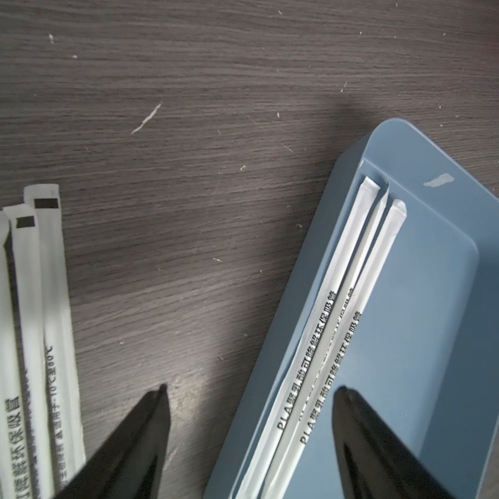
Determine the axial distance between the fingertips and the storage box at (x=429, y=332).
=> 11.8 cm
Which side would I find the storage box at (x=429, y=332) on relative to my fingers, left or right?
=> right
